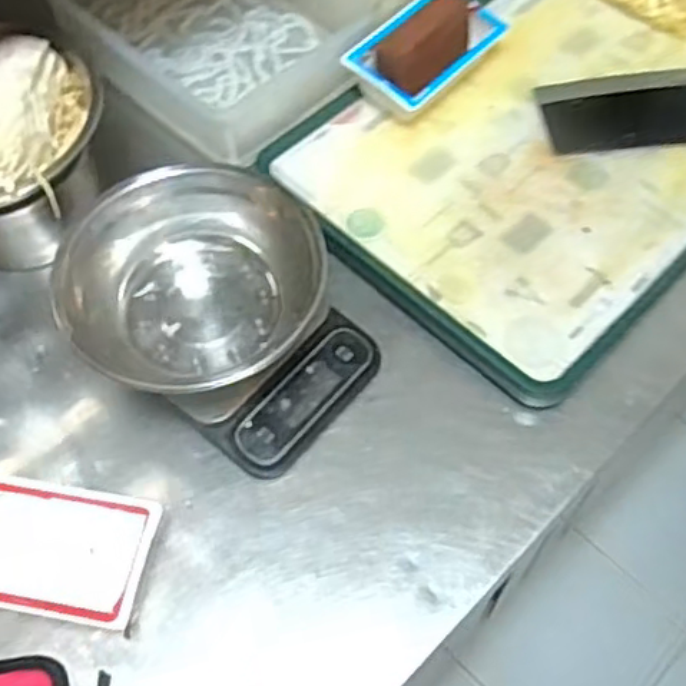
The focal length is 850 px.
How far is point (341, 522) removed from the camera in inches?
24.59

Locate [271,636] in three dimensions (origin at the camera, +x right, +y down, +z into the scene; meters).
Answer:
(-0.049, 0.204, 0.591)

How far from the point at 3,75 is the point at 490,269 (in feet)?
1.31

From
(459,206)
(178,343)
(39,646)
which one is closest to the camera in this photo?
(39,646)

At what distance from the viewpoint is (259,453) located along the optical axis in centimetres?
64.0

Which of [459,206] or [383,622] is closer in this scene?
[383,622]

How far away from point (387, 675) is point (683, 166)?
1.669 feet

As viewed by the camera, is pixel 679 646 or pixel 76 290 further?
pixel 679 646

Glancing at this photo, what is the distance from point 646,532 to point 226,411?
988mm

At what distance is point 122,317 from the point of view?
0.66m

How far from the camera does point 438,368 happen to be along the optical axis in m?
0.67

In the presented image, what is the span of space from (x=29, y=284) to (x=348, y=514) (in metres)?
0.33

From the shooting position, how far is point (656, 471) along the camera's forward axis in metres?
1.41

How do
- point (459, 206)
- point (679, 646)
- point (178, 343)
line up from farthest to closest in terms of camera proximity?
point (679, 646) > point (459, 206) > point (178, 343)

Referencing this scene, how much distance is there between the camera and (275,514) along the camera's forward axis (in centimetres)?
62.8

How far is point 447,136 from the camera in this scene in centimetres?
76.4

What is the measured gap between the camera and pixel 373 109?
0.80 metres

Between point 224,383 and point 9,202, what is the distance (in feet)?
0.66

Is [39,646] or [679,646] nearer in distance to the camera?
[39,646]

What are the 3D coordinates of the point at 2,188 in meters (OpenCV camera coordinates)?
(-0.243, -0.110, 0.627)

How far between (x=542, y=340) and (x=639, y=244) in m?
0.13

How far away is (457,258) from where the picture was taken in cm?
70.8

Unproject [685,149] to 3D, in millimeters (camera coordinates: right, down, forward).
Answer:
(312, -176, 764)
